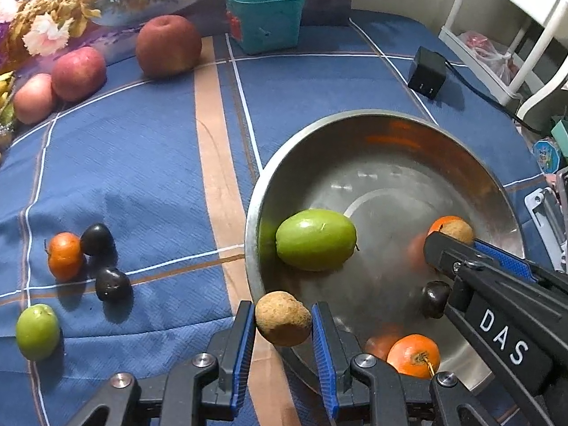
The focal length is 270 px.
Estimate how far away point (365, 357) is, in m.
0.082
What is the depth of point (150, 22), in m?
0.206
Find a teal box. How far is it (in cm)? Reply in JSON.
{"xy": [264, 15], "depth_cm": 22.8}
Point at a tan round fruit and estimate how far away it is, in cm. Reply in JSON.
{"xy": [284, 320], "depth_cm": 11.2}
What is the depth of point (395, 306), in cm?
18.2
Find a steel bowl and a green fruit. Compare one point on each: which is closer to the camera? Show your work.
Steel bowl: pixel (392, 171), depth ≈ 22.2 cm
Green fruit: pixel (316, 239), depth ≈ 16.3 cm
Comparison: 16.3 < 22.2
Closer: green fruit
